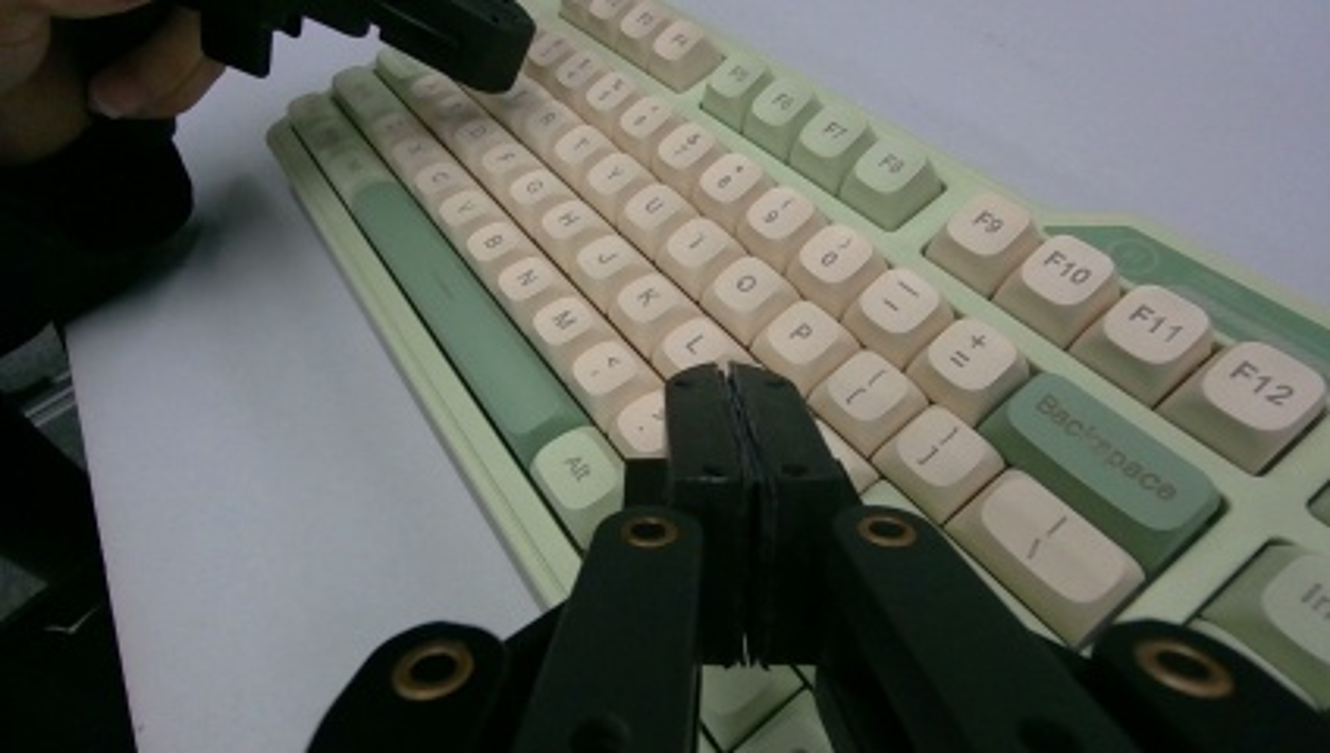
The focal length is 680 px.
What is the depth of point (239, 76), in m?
0.331
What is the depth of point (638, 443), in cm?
14.3
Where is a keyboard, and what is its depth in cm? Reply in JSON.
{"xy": [654, 214], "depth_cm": 17.8}
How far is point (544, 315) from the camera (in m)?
0.168
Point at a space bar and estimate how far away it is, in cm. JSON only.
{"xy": [525, 400], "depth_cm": 15.7}
